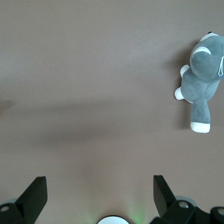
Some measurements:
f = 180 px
If the end effector wanted to touch the grey-and-white plush dog at pixel (206, 77), how should it shift along each of its own axes in cm?
26.2 right / 11.6 up / 31.9 forward
